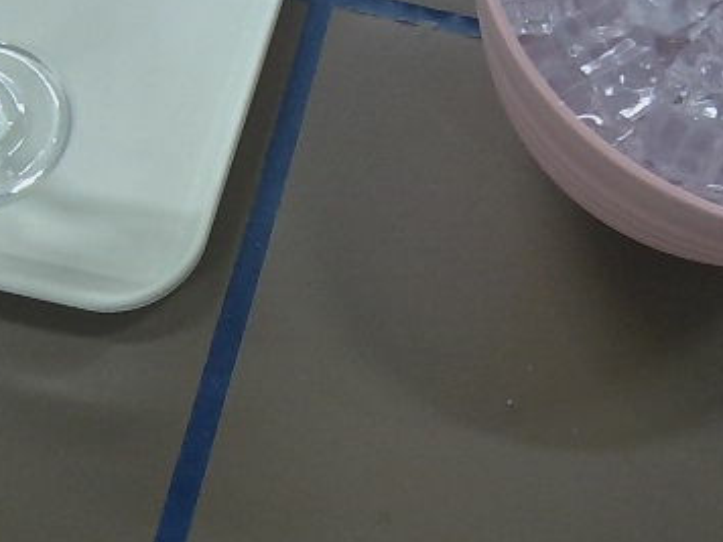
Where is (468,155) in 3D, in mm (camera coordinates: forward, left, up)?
(364, -41, 45)

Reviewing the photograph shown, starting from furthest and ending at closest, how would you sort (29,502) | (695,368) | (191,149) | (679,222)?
(191,149) > (695,368) > (29,502) > (679,222)

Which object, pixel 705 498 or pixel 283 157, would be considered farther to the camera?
pixel 283 157

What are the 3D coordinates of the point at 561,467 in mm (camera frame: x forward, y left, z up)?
(321, -69, -68)

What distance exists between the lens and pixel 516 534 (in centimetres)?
31.2

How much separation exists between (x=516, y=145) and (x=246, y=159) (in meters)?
0.105

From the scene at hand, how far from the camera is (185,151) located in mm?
358

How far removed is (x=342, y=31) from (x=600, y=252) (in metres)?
0.136

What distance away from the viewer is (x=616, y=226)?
1.009 ft

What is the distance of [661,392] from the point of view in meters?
0.332

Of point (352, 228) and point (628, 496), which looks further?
point (352, 228)

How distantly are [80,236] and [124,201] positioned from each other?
0.020 metres

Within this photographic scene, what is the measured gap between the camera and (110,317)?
0.334 metres

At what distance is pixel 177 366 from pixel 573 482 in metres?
0.141

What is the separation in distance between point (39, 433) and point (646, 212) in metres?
0.208

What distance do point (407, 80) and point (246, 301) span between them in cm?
11.1

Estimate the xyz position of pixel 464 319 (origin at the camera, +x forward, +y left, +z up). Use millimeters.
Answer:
(340, -37, -18)

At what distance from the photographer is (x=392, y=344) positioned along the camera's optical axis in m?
0.335

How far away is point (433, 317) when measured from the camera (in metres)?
0.339

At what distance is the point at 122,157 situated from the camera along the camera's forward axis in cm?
35.6

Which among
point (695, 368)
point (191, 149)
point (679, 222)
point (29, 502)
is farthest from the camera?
point (191, 149)

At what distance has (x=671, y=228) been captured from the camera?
279 mm

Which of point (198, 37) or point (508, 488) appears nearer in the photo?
point (508, 488)
